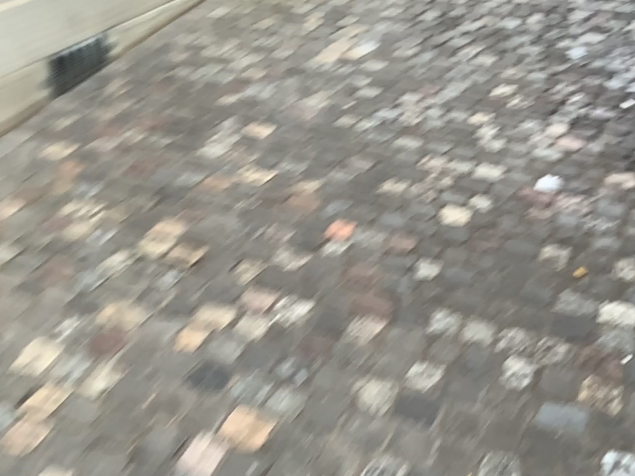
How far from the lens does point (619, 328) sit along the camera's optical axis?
1991 mm

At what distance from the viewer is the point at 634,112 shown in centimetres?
300

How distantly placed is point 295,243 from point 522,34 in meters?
1.96

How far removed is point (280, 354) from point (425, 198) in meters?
0.83

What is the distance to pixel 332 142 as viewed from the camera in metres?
2.82

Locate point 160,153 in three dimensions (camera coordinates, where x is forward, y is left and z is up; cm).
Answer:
(278, 55, 30)

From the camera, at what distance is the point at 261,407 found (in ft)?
5.91

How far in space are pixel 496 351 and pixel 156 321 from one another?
864 mm

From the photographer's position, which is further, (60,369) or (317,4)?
(317,4)

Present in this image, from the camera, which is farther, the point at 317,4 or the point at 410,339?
the point at 317,4

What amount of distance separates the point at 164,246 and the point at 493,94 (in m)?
1.53

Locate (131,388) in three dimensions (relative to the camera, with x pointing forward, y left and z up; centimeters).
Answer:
(186, 44, -35)

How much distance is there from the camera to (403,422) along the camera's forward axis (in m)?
1.75

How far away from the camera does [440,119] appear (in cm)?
295

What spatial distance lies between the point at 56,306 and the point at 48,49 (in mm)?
1405

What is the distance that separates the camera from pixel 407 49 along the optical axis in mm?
3540

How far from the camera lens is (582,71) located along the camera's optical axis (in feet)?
10.9

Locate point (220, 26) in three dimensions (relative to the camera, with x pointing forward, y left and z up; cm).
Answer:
(389, 48, 104)

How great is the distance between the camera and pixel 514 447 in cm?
169

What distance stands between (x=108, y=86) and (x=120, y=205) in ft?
3.24
